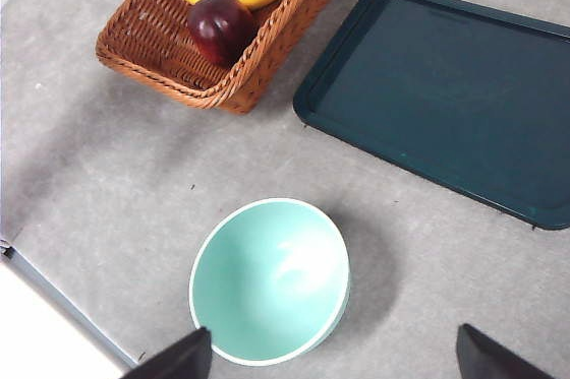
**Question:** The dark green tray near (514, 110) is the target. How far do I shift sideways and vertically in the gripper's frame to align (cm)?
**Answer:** 14.2 cm right / 2.9 cm up

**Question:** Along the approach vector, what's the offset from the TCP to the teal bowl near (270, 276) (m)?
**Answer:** Approx. 0.233 m

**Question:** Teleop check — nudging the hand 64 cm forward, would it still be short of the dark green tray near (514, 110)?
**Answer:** No

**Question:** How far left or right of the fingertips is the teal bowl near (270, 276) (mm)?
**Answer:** 53 mm left

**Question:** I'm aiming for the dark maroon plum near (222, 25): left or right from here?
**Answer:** Left

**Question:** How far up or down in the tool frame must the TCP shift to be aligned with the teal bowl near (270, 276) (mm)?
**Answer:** 100 mm down

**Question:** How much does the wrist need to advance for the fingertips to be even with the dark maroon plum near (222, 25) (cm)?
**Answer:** Approx. 34.8 cm

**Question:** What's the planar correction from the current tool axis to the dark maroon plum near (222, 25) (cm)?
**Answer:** 10.0 cm left / 9.4 cm up

